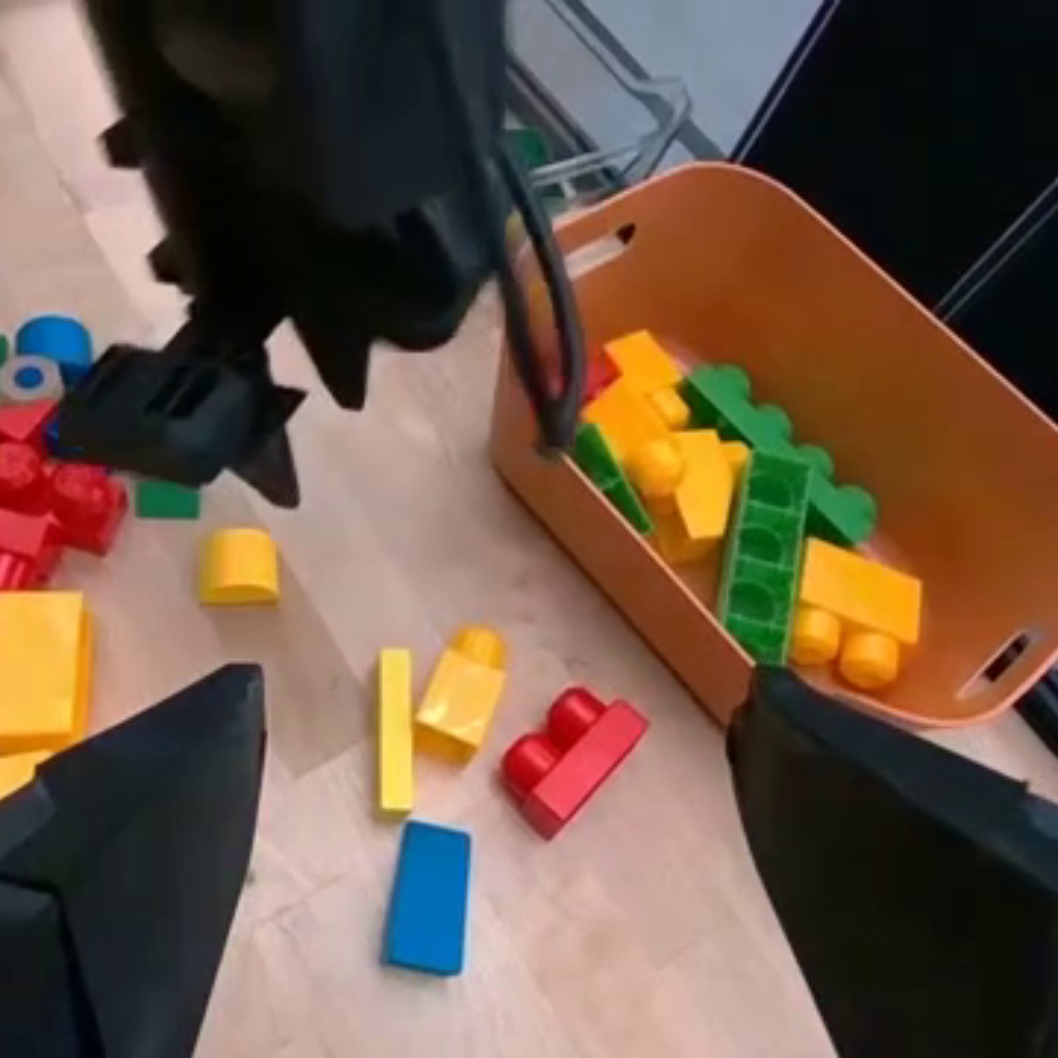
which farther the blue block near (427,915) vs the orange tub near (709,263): orange tub
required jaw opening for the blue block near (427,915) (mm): 30
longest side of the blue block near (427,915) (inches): 2
